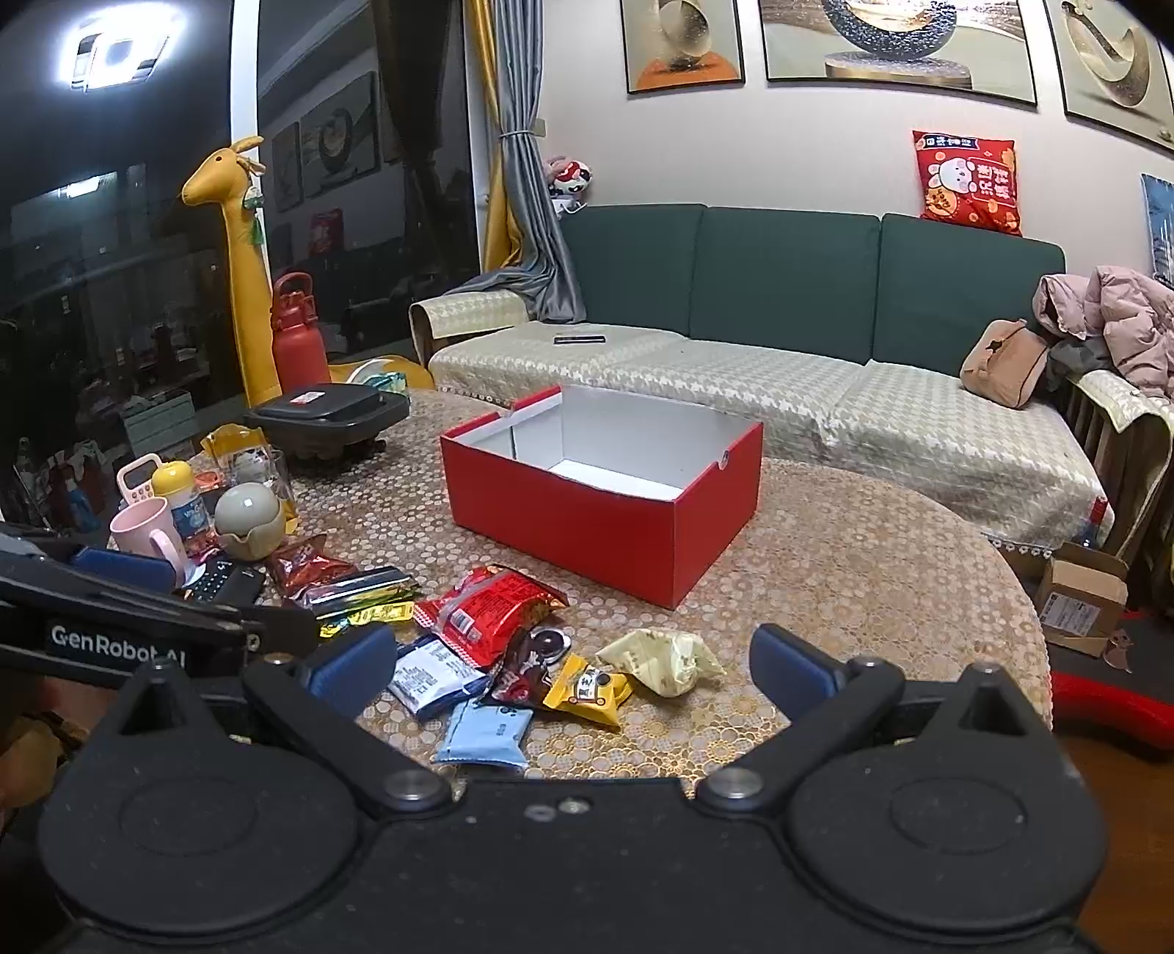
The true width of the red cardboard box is 0.33 metres.
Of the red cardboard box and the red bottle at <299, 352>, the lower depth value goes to the red cardboard box.
